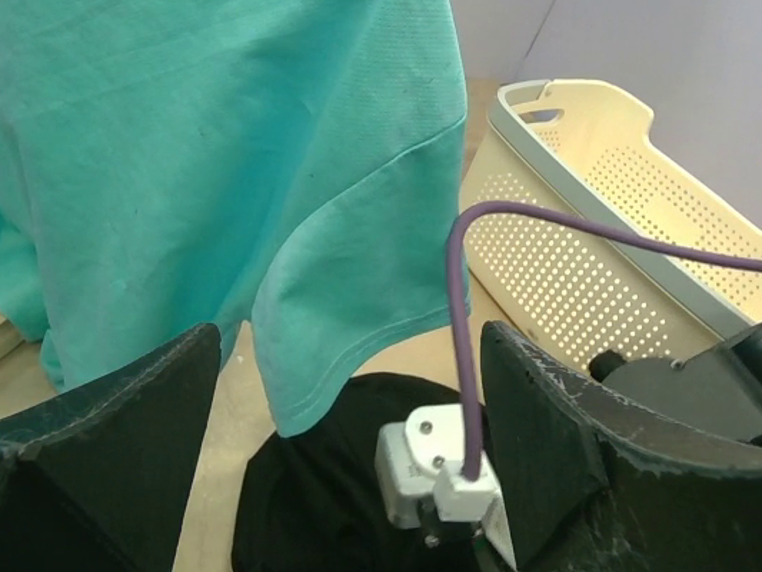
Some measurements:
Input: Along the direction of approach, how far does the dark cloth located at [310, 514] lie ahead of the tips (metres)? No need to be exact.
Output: Approximately 0.04 m.
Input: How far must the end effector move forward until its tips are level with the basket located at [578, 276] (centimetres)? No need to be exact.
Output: Approximately 25 cm.
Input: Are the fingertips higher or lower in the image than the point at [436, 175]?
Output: Lower.
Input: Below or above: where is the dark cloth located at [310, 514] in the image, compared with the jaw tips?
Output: Below.
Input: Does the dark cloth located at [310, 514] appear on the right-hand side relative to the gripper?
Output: No.
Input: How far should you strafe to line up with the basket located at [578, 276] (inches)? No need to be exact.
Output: 8 in right.
